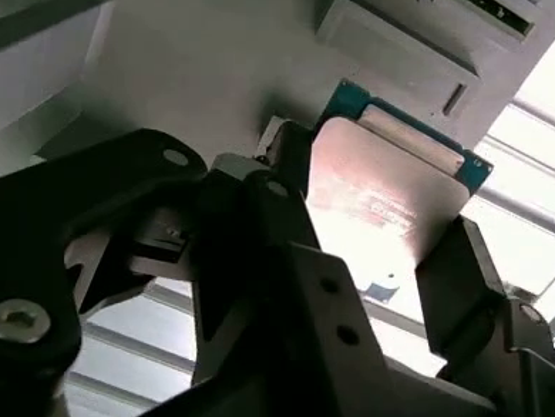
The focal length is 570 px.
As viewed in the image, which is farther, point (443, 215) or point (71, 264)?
point (443, 215)

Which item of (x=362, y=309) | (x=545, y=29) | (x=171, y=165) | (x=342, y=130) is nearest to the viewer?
(x=362, y=309)

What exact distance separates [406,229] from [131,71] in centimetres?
12.8

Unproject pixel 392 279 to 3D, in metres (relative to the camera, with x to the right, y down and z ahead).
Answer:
(0.032, 0.020, 0.154)

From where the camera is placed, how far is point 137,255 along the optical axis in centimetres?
10.4

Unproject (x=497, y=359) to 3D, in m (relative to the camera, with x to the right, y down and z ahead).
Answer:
(0.041, 0.028, 0.101)

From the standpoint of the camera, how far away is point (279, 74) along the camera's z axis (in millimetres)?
212

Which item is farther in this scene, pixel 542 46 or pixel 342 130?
pixel 542 46

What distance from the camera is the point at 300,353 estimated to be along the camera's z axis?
74 mm

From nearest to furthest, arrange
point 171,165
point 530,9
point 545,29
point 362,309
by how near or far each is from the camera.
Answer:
point 362,309 < point 171,165 < point 530,9 < point 545,29

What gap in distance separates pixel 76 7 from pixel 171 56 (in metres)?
0.035

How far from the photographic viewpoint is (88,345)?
0.303m

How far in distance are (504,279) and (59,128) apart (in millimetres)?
203

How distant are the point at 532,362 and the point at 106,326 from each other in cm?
24.4

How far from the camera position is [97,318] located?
0.963 feet

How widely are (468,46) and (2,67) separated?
0.146 m

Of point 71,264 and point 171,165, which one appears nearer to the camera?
point 71,264

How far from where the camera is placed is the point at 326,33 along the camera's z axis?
0.622ft

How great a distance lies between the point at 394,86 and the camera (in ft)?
0.653

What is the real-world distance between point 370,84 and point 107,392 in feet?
0.747

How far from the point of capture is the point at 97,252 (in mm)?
94

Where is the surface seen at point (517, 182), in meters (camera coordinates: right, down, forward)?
(0.100, -0.011, 0.228)

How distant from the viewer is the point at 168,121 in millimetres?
228
